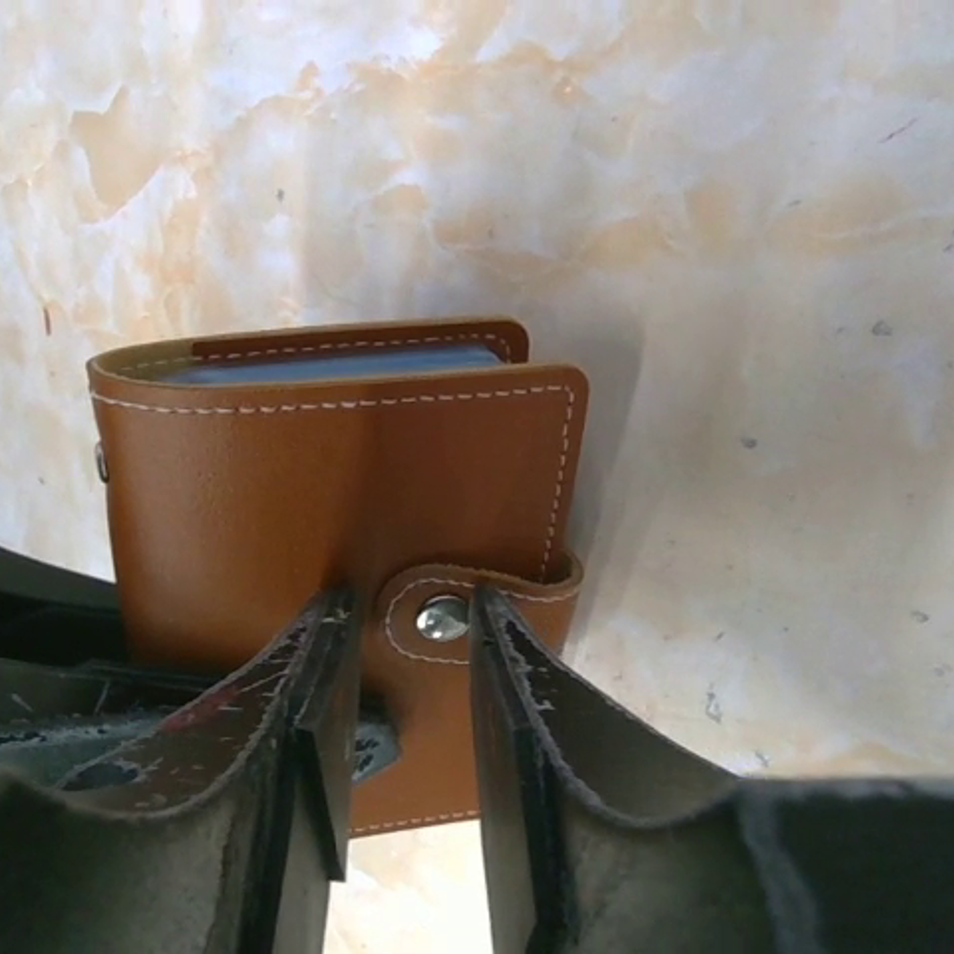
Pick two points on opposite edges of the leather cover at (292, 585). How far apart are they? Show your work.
Actual size ≈ 7.8 cm
Edges: (123, 602), (574, 557)
Size in pixels = √((574 − 123)² + (602 − 557)²) = 453 px
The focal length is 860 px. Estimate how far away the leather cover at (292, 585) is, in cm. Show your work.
Depth = focal length × actual size ÷ size in pixels = 860 × 7.8 ÷ 453 = 14.8 cm
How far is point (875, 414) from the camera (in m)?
0.126
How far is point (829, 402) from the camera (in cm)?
12.9
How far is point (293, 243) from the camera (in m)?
0.195
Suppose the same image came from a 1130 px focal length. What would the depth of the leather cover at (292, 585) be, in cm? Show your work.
Depth = focal length × actual size ÷ size in pixels = 1130 × 7.8 ÷ 453 = 19.5 cm
